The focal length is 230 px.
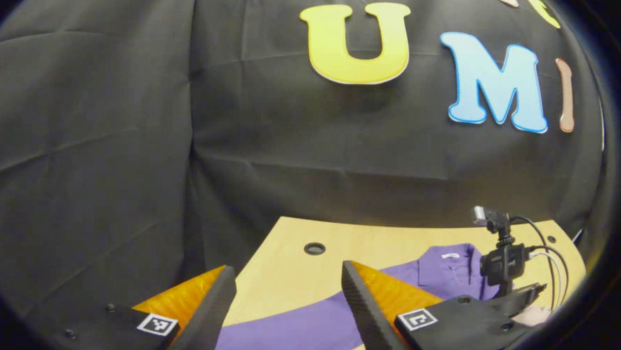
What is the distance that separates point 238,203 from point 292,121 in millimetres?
416

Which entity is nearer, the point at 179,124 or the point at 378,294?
the point at 378,294

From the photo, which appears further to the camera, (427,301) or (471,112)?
(471,112)

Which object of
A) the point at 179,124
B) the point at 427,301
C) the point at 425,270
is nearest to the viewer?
the point at 427,301

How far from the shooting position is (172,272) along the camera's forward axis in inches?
27.77

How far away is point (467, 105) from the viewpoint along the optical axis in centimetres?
50.4

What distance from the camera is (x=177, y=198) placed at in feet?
2.51

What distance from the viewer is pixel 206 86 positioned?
736mm

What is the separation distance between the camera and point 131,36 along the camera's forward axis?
16.50 inches

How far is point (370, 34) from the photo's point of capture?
0.55m

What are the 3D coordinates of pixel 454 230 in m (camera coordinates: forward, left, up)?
(0.627, -0.492, -0.213)

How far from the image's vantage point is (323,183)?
71.3 cm

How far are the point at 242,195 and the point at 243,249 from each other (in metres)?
0.29

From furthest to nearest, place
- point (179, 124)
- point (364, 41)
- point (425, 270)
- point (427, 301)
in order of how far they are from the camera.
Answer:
1. point (179, 124)
2. point (364, 41)
3. point (425, 270)
4. point (427, 301)

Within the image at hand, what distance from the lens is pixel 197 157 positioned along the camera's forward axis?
2.686 feet

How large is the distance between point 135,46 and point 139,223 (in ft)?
2.26

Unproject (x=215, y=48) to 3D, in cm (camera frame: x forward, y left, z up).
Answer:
(68.4, 35.4, 55.6)

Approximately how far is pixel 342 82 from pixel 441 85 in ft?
0.99

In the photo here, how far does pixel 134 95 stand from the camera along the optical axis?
51.4 cm

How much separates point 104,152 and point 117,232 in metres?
0.28

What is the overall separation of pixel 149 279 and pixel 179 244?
8.90 inches

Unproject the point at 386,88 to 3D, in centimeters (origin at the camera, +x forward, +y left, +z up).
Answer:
(57.6, -22.4, 27.5)

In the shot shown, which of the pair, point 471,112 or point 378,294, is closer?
point 378,294
